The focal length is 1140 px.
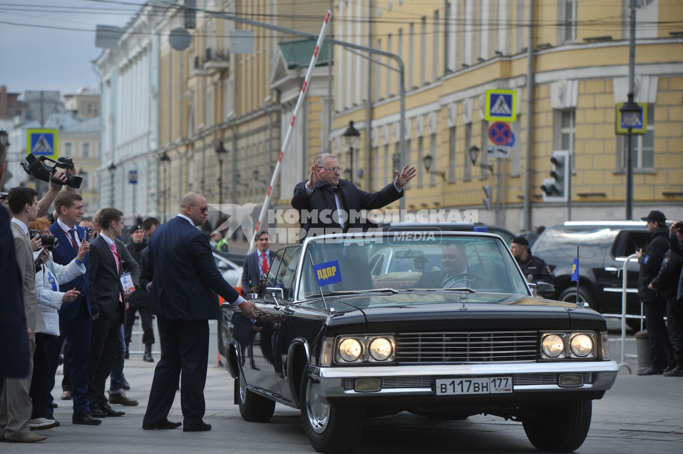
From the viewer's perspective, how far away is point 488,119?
28.6 meters

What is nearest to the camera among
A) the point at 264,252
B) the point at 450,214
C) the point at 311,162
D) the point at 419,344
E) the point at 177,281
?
the point at 419,344

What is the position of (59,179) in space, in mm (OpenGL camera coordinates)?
(-2523, 427, -10227)

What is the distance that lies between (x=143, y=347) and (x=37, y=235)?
430 inches

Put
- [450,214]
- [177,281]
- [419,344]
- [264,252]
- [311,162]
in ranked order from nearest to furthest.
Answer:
[419,344] < [177,281] < [264,252] < [450,214] < [311,162]

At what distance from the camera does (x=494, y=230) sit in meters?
21.8

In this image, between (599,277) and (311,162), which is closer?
(599,277)

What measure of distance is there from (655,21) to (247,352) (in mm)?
27928

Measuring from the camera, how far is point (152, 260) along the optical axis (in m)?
9.77

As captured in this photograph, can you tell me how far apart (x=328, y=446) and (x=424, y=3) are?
42.3 meters

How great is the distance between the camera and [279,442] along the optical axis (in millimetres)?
8789

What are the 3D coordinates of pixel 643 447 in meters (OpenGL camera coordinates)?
(2.23, -1.63, -8.41)

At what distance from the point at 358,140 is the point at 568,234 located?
35.3 metres

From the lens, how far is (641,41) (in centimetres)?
3512

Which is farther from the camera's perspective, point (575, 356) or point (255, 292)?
point (255, 292)

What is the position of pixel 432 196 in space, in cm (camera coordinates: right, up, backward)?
(374, 126, -4700)

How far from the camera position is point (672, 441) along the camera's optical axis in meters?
8.73

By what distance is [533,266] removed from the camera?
15.4 m

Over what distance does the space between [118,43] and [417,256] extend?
1142 inches

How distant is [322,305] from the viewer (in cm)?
823

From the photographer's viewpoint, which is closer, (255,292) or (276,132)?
(255,292)

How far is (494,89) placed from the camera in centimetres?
3700

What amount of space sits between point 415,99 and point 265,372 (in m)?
41.8
